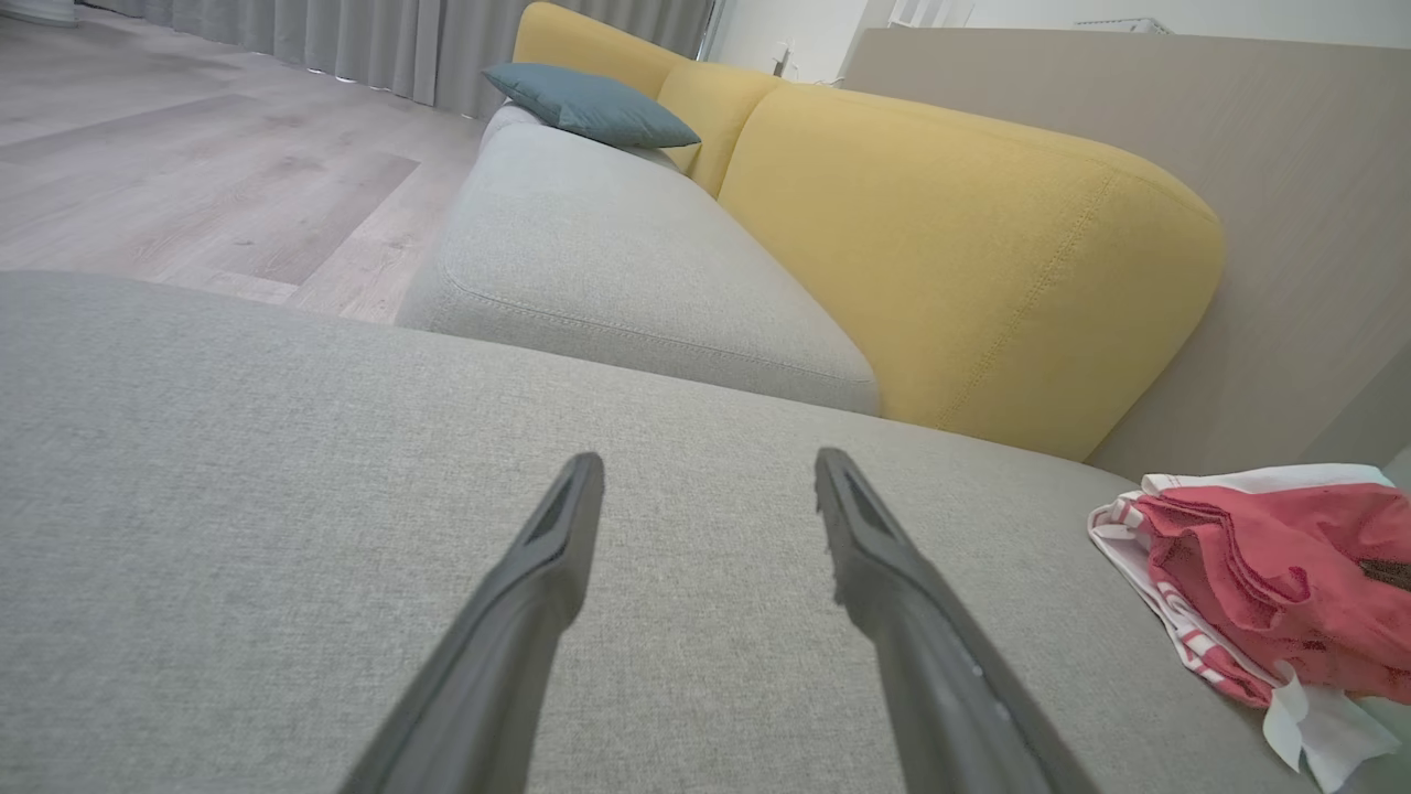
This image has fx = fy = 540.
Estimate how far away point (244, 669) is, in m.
0.15
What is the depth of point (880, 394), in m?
0.76
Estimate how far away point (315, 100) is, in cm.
224.4
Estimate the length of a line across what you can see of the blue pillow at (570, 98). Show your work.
Physical span: about 65.8 cm
Edges: (484, 71), (699, 139)
Apparent span = sqrt((699 - 484)^2 + (139 - 71)^2) = 225 px
